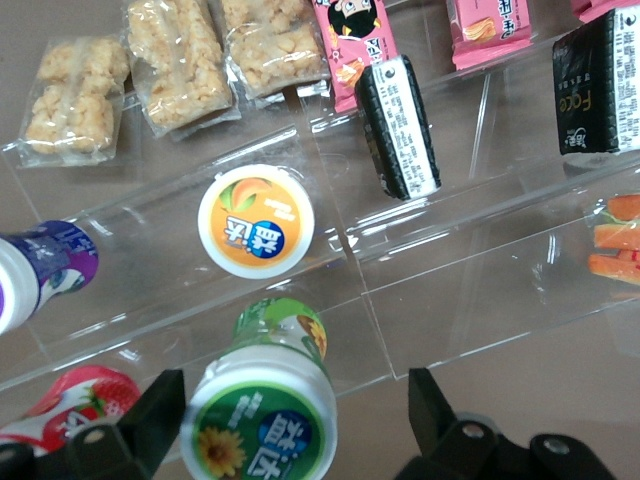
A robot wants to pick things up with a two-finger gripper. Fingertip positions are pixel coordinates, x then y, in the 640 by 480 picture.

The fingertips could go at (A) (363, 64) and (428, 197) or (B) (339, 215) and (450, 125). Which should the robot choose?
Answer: A

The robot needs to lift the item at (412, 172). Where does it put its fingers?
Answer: [[351, 149], [434, 122]]

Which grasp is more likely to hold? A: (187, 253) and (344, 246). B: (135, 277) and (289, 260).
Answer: A

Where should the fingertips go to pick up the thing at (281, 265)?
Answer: [[213, 159], [311, 270]]

